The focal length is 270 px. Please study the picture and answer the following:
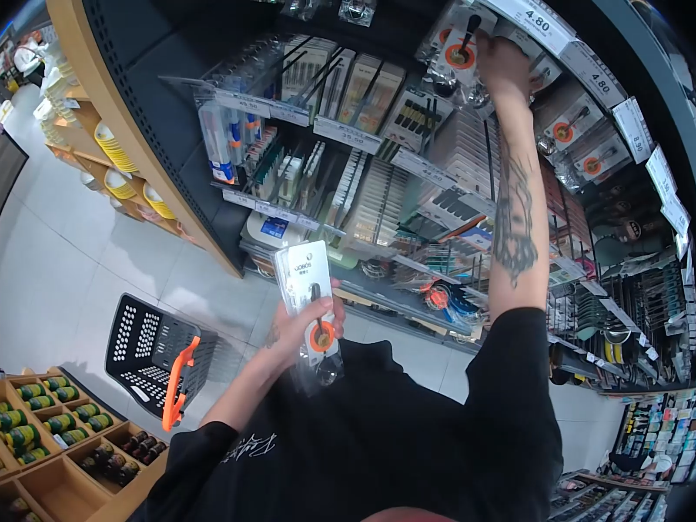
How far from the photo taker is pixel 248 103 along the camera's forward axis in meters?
0.343

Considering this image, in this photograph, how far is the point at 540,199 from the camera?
0.819 feet

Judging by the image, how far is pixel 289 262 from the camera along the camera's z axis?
1.061 feet

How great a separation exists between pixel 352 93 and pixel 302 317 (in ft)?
1.808

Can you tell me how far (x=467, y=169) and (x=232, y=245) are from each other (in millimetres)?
961

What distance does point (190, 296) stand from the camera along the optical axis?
138.1 centimetres

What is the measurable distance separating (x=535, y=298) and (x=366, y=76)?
56.5 centimetres

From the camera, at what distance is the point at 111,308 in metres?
1.236

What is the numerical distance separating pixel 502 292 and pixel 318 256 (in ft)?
0.791

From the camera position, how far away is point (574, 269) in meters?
0.412

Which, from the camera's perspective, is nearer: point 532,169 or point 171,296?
point 532,169

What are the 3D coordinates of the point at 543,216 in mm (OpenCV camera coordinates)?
(230, -55, 251)

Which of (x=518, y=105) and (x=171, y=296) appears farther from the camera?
(x=171, y=296)

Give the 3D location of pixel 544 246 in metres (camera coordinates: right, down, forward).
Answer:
(0.231, -0.020, 0.253)

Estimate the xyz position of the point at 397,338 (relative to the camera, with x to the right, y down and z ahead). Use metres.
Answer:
(0.300, 0.467, 1.572)

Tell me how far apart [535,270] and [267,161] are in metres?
0.743

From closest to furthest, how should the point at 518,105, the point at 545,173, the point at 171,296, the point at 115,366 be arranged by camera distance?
the point at 518,105, the point at 545,173, the point at 115,366, the point at 171,296

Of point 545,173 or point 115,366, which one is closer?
point 545,173

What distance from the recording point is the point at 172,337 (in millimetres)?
1231

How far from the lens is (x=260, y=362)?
1.079 ft

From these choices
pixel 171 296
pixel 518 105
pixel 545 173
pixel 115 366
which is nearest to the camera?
pixel 518 105

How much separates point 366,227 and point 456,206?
0.311m

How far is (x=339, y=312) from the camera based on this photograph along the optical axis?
0.371 meters
